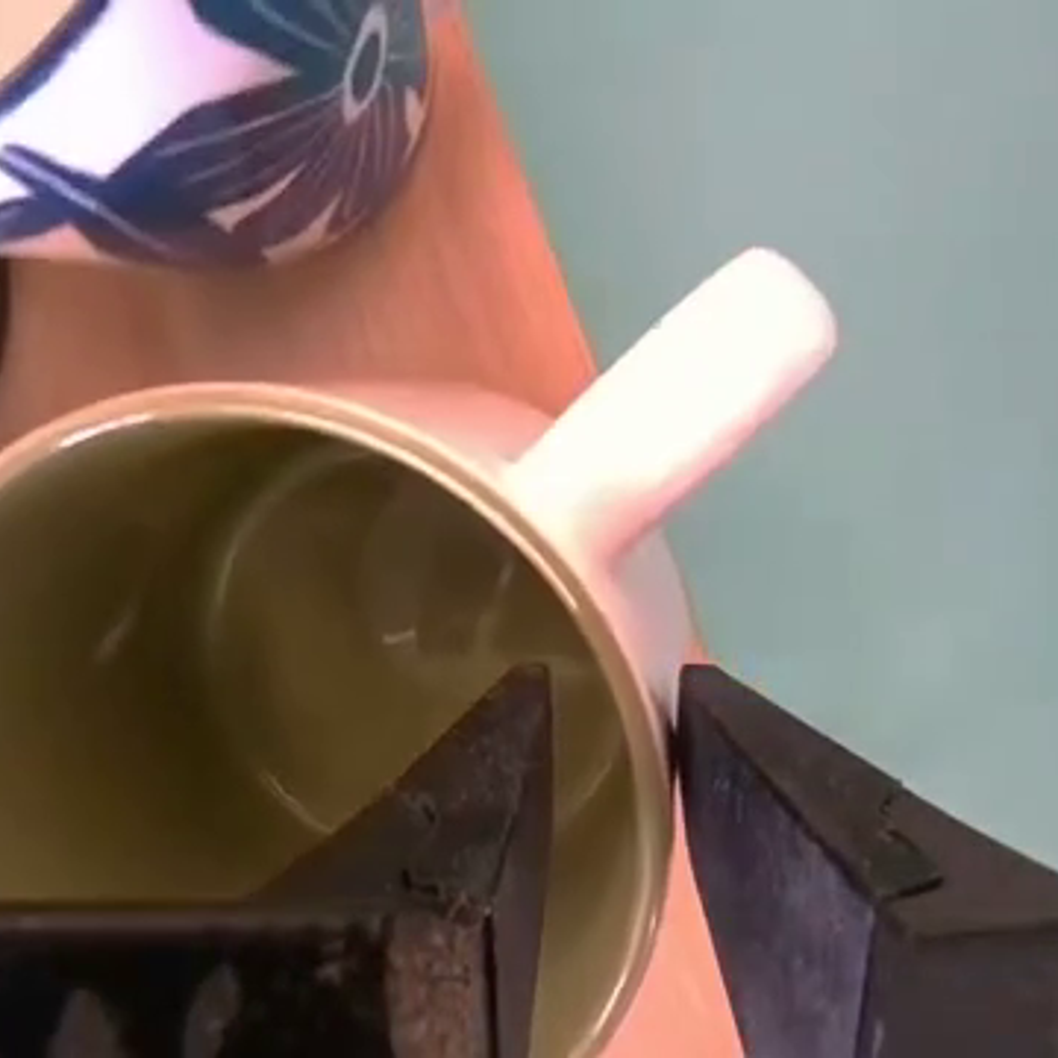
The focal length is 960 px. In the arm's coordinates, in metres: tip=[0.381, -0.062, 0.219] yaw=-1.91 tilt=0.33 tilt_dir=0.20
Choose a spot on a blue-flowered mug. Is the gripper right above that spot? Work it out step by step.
Blue-flowered mug: pixel (168, 119)
Spot straight below the gripper: (671, 551)
Gap right in the image ≈ -0.043 m
Gap up in the image ≈ 0.061 m
Image right, in the arm's axes = (cos(yaw), sin(yaw)) = (cos(-1.91), sin(-1.91)) = (-0.333, -0.943)
Image up, in the arm's axes = (-sin(yaw), cos(yaw)) = (0.943, -0.333)
Move = gap right * image right + gap up * image up = -0.043 * (-0.333, -0.943) + 0.061 * (0.943, -0.333) = (0.072, 0.020) m
New position = tip + move = (0.381, -0.062) + (0.072, 0.020) = (0.453, -0.042) m
Length of the move = sqrt(0.072^2 + 0.020^2) = 0.075 m
Lined up (within 0.02 m)? 0.075 >= 0.02, so no
